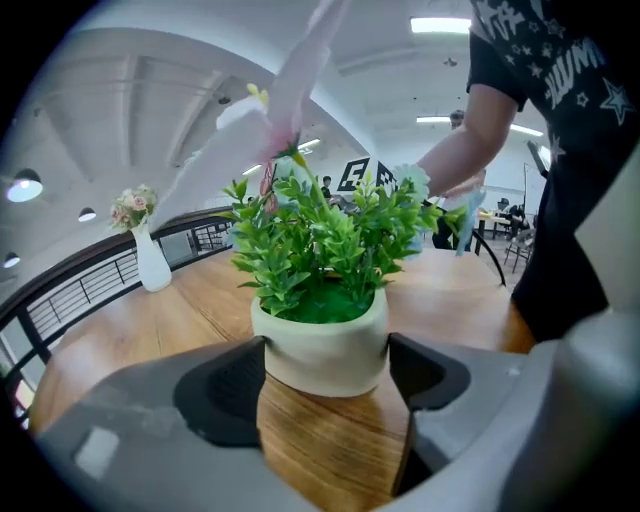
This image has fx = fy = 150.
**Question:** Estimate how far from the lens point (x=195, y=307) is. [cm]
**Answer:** 23.5 centimeters.

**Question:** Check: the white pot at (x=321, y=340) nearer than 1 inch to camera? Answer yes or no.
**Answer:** No.

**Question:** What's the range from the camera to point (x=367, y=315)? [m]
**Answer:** I'd estimate 0.091 meters.

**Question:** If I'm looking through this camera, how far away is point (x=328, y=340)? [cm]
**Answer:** Looks like 8.3 centimeters.

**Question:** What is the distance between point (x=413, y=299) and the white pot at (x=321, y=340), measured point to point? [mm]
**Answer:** Around 187 millimeters.

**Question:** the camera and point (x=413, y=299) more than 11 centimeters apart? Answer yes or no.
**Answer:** Yes.

